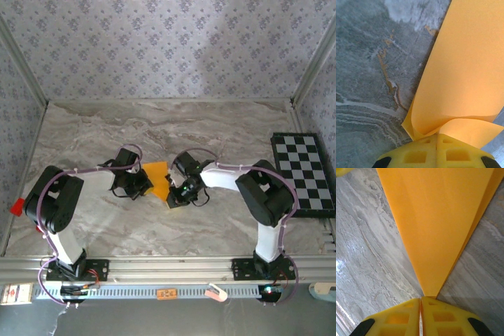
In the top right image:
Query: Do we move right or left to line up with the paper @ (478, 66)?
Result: Confirmed: right.
